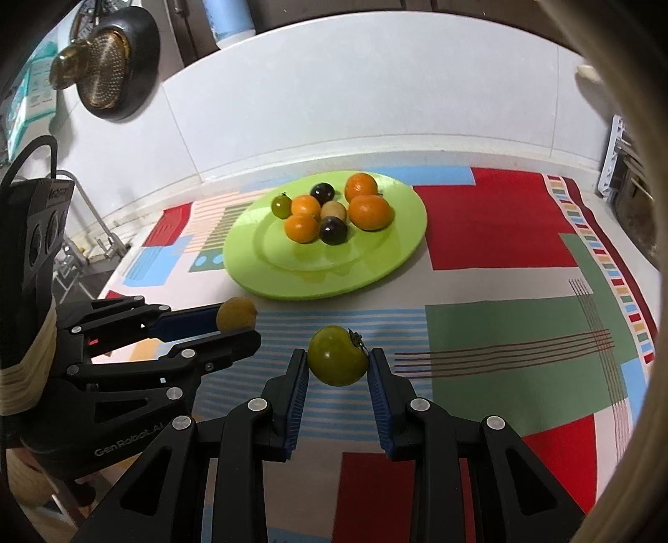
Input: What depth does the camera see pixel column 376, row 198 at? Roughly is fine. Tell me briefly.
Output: Maybe 24 centimeters.
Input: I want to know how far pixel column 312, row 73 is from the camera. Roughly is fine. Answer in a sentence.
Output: The camera is 24 centimeters from pixel column 312, row 73.
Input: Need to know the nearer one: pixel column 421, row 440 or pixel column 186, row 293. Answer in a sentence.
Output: Pretty sure it's pixel column 421, row 440.
